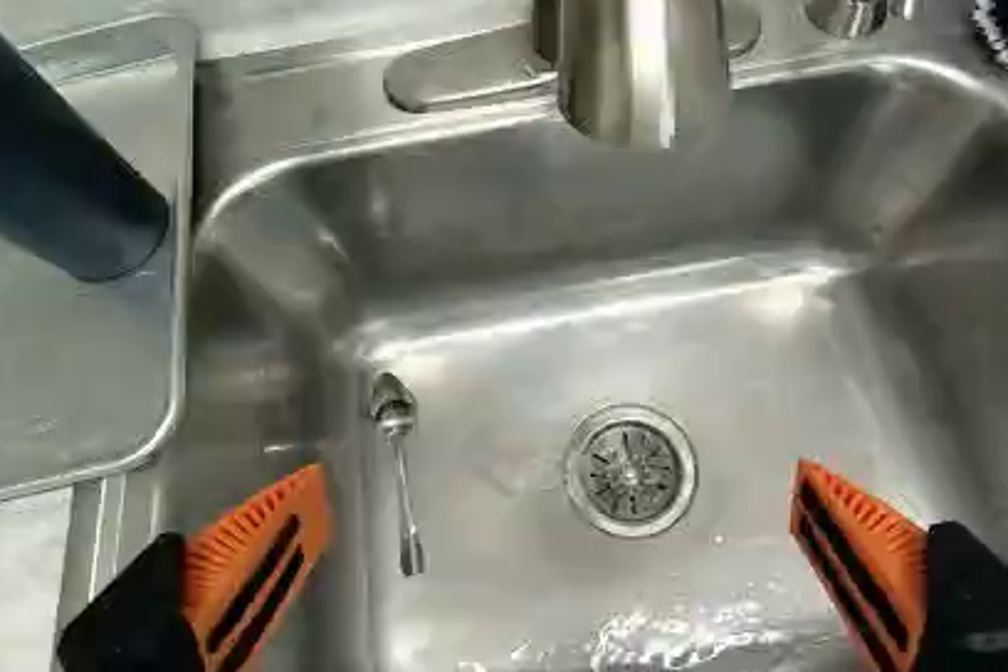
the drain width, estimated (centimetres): 10
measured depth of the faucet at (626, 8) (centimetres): 16
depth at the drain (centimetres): 48
